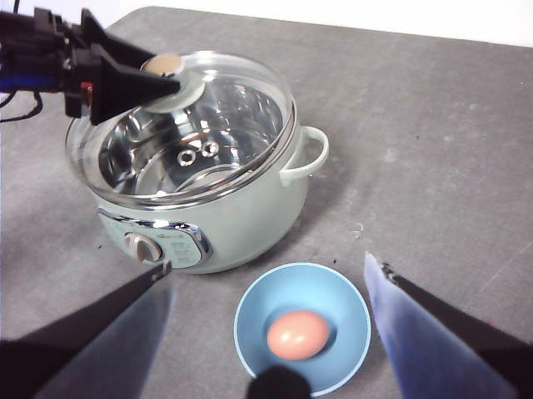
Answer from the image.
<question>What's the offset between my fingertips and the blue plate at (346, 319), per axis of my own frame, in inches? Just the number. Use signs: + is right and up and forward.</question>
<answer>[+2.8, -6.6, +7.1]</answer>
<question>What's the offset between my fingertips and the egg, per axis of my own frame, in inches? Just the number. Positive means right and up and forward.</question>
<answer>[+0.9, -6.6, +6.2]</answer>
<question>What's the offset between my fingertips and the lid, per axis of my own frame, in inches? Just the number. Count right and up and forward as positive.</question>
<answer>[-2.3, +0.3, +14.2]</answer>
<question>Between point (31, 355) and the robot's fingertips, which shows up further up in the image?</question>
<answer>the robot's fingertips</answer>
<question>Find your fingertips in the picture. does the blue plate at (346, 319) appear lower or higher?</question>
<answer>lower</answer>
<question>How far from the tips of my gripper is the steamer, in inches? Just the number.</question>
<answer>9.1</answer>
